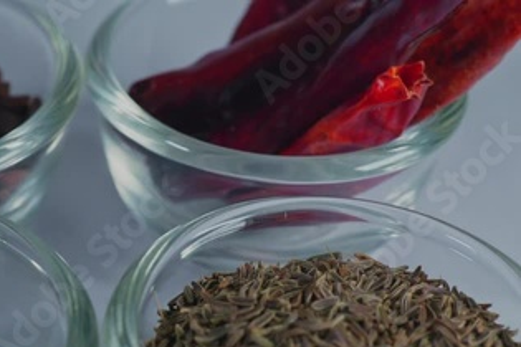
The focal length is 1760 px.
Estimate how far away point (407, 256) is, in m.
0.258
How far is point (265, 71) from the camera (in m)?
0.282
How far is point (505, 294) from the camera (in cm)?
24.5
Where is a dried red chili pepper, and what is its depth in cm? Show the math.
Position in the image: (369, 114)
Opposite edges: (283, 154), (429, 80)
Size in pixels = √((429 - 283)² + (154 - 80)²) = 164 px
Physical size ≈ 2.5 cm
Depth = focal length · physical size / size in pixels = 1760 · 2.5 / 164 = 26.8 cm
